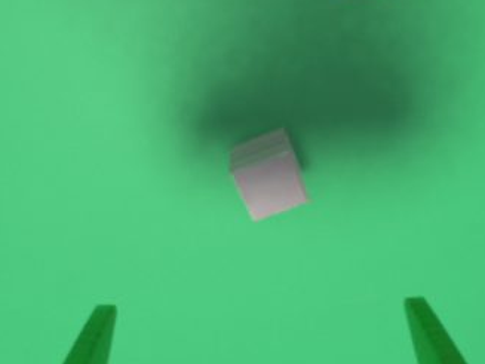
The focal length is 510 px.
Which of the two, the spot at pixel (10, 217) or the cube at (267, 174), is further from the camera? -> The spot at pixel (10, 217) is further away.
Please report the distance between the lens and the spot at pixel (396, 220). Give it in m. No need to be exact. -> Roughly 0.29 m.
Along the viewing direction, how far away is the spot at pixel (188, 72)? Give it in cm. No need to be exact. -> I'd say 24 cm.
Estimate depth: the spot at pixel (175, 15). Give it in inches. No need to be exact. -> Around 9 in.
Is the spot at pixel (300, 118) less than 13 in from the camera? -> Yep
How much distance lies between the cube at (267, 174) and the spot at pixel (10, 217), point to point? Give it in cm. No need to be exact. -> I'd say 16 cm.
